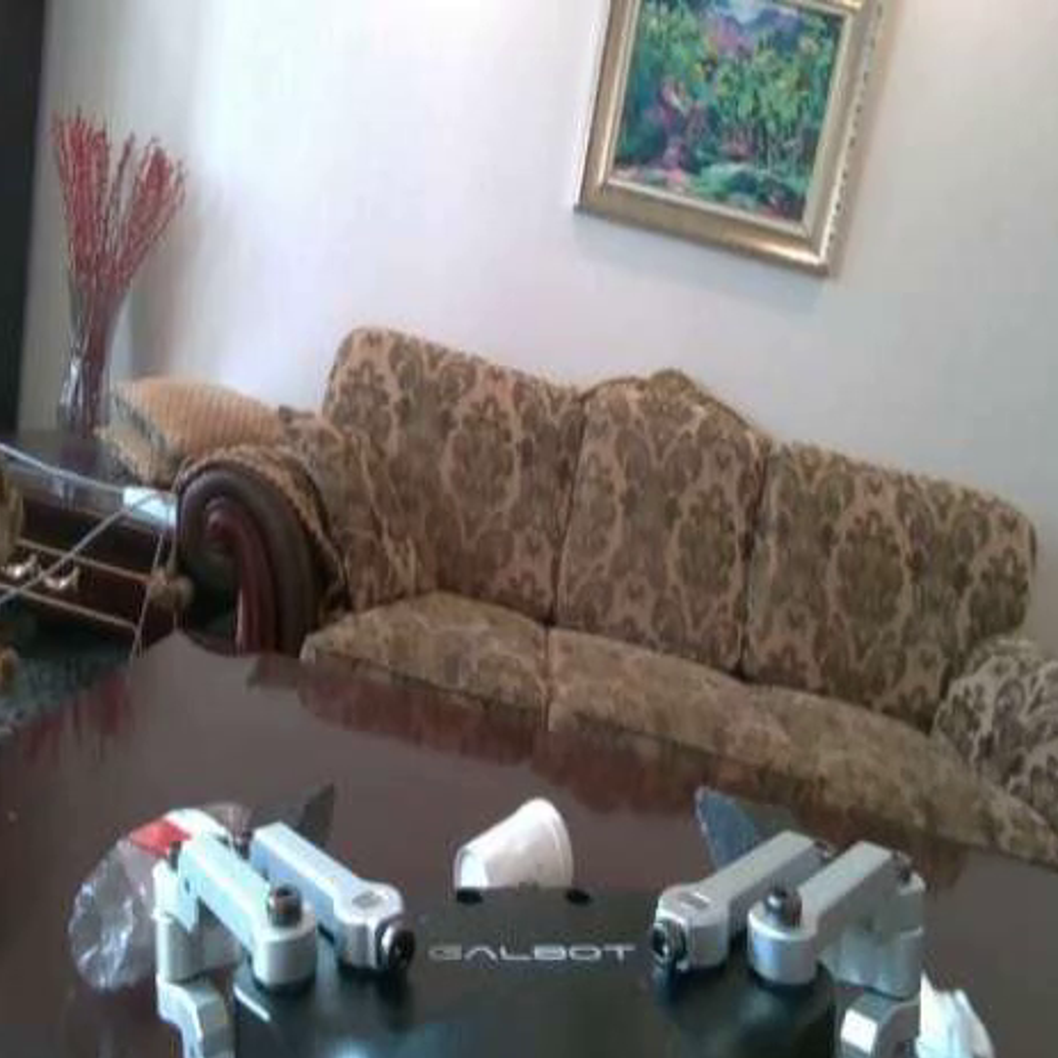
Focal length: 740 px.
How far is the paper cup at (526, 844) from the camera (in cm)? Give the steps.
True size ~ 9.9 cm
Endpoints: (467, 844), (570, 844)
Size in the image = 570 - 467 = 103 px
Distance from the camera = focal length * true size / size in the image = 740 * 9.9 / 103 = 71.1 cm
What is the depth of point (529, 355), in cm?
242.2
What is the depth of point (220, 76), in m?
2.419
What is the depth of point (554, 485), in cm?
214.1
